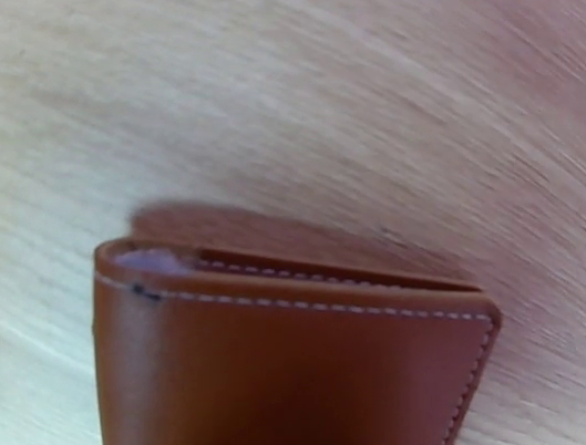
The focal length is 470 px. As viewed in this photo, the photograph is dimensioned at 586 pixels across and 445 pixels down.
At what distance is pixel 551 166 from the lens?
83mm

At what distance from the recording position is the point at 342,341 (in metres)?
0.077

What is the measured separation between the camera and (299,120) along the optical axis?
0.081 meters

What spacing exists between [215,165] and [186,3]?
0.030 metres

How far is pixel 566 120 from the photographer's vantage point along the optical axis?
0.266 feet

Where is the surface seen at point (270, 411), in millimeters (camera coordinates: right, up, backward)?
(-4, -33, -79)

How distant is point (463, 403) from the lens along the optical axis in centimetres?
8.4

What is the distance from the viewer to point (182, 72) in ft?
0.256

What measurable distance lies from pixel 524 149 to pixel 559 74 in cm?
1.8

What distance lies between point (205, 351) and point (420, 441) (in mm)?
47

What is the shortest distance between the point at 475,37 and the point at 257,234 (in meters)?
0.055

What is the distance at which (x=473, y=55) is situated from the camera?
0.256 feet

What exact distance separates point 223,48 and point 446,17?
0.041m

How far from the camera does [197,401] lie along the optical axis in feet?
0.252

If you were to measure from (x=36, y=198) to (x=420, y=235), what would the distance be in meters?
0.076

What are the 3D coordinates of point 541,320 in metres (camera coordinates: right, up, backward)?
(0.055, -0.021, -0.092)

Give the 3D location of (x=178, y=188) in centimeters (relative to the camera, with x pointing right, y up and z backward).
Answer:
(-2.1, 0.6, -8.3)

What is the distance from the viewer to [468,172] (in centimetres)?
8.3
